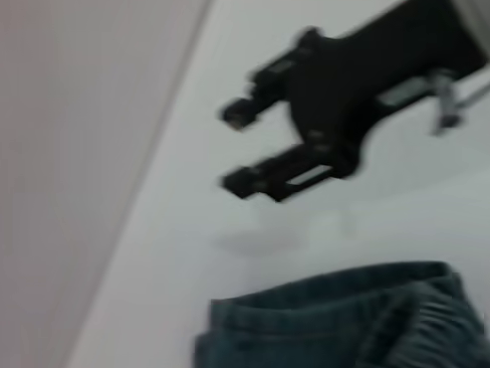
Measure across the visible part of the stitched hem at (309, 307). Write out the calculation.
True size ~ 15.7 cm
Endpoints: (215, 328), (455, 275)
Size in pixels = sqrt((455 - 215)**2 + (328 - 275)**2) = 246 px
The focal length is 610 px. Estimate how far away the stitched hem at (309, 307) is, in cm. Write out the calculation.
Depth = focal length * true size / size in pixels = 610 * 15.7 / 246 = 38.9 cm
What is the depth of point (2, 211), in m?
0.367
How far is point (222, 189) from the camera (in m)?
0.489
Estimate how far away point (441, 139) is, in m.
0.459
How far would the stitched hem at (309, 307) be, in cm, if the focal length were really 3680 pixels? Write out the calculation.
Depth = focal length * true size / size in pixels = 3680 * 15.7 / 246 = 234.9 cm
